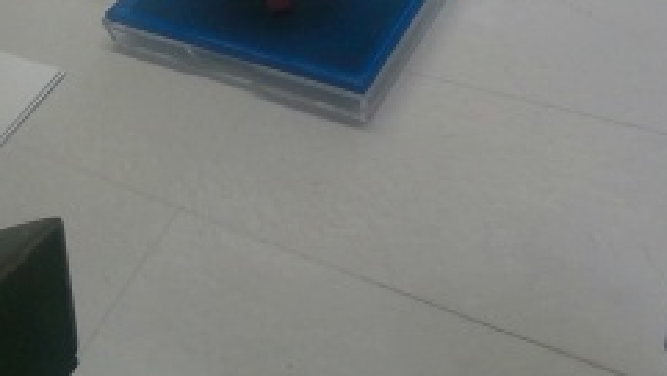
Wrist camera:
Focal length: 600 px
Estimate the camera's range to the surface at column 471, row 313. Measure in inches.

7.4 in

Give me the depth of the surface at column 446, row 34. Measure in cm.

25.9 cm

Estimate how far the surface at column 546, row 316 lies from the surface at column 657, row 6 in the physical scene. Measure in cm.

14.9 cm

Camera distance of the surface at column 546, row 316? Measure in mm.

185 mm

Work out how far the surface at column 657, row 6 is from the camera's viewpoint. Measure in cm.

25.3 cm

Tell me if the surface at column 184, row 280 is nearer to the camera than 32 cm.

yes

